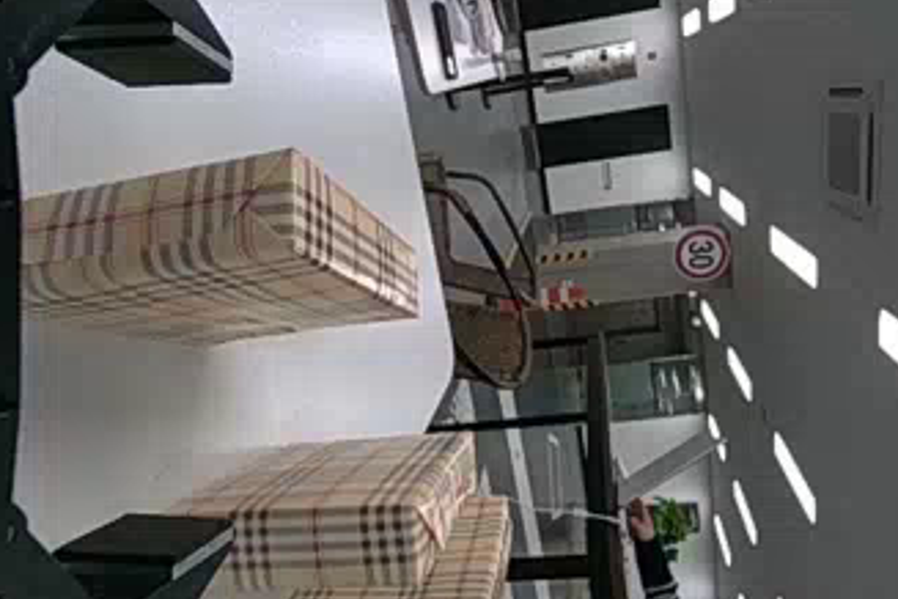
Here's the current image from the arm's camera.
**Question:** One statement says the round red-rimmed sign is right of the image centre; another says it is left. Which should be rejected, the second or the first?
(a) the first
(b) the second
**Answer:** (b) the second

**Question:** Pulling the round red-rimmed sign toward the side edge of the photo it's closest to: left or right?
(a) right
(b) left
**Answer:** (a) right

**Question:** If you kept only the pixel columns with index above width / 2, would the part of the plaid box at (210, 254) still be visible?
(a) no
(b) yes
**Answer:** (a) no

